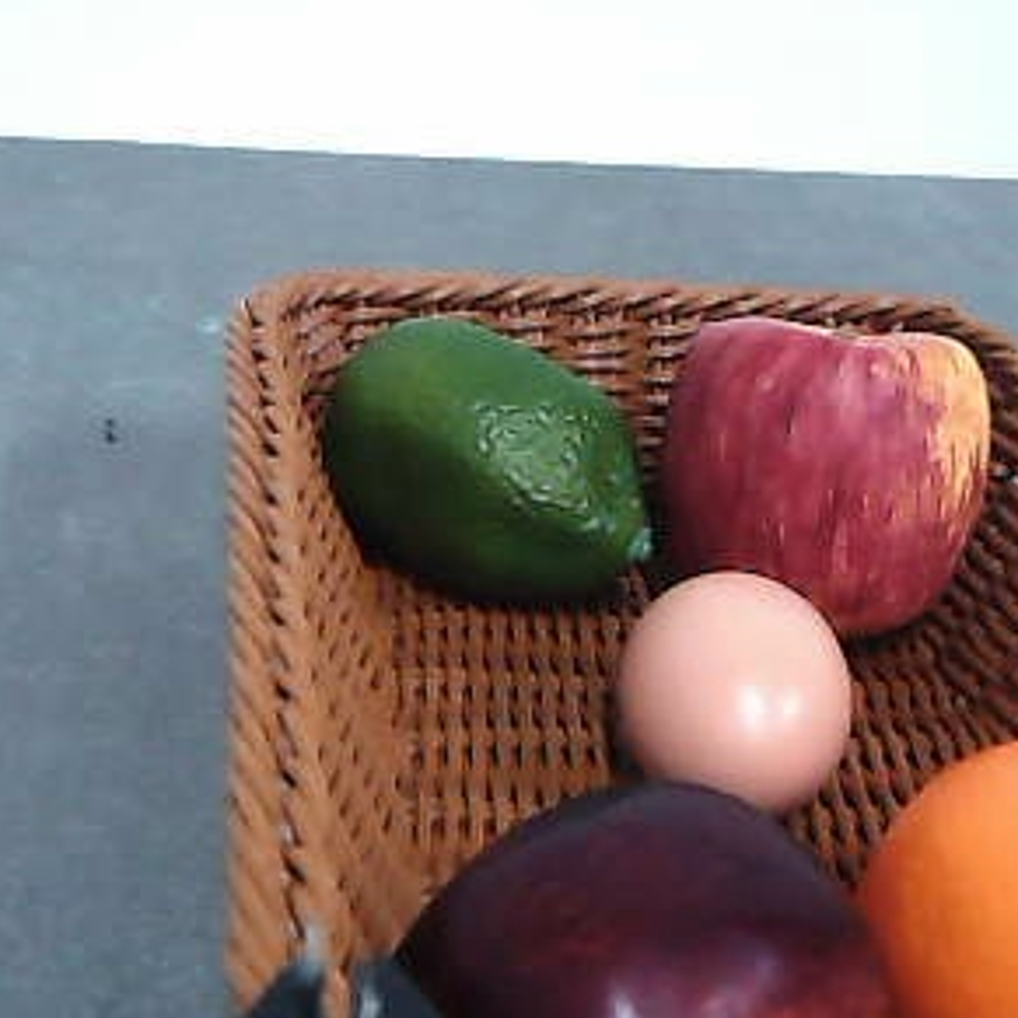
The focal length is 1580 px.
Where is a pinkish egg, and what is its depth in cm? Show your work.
Pixel: (729, 687)
Opposite edges: (620, 652), (852, 720)
Apparent size = √((852 − 620)² + (720 − 652)²) = 242 px
True size ≈ 4.5 cm
Distance = focal length × true size / apparent size = 1580 × 4.5 / 242 = 29.4 cm
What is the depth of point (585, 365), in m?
0.411
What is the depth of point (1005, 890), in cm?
22.1
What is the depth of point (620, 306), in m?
0.408
